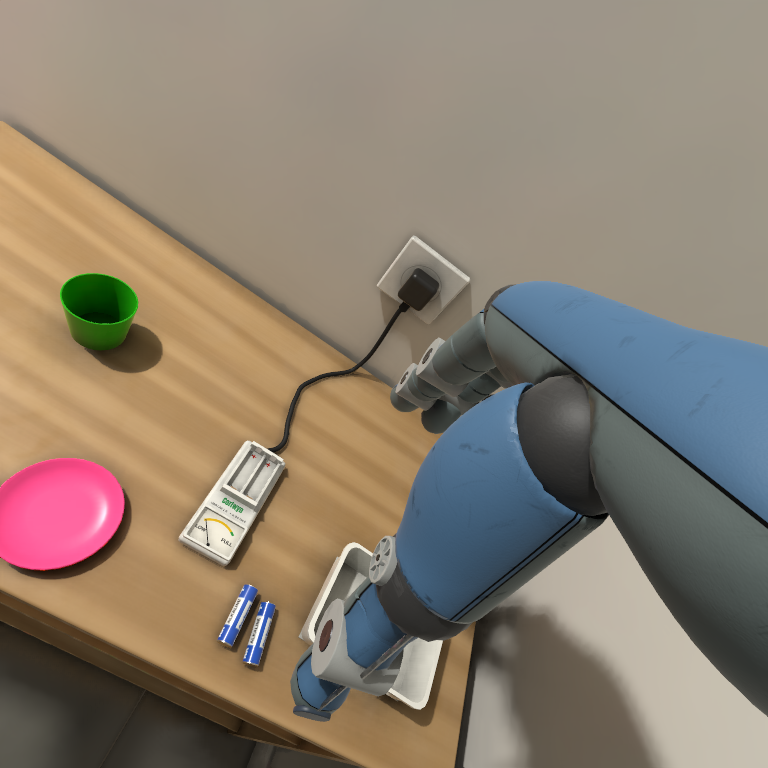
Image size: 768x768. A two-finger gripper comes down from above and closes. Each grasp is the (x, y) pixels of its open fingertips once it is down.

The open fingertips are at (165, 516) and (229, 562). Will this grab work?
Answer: No

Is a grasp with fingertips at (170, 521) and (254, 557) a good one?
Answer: No

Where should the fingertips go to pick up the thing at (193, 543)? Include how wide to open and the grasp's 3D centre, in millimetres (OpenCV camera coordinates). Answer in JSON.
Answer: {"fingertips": [[204, 480], [267, 517]], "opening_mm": 74, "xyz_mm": [-150, 118, 439]}

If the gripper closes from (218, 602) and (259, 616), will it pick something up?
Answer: No

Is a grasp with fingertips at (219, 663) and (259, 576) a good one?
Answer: Yes

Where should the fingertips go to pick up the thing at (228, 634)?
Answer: [[218, 654], [249, 579]]

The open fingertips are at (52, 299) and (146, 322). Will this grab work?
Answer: Yes

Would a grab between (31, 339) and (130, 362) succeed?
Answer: No

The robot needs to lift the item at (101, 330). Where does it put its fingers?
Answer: [[46, 311], [147, 322]]

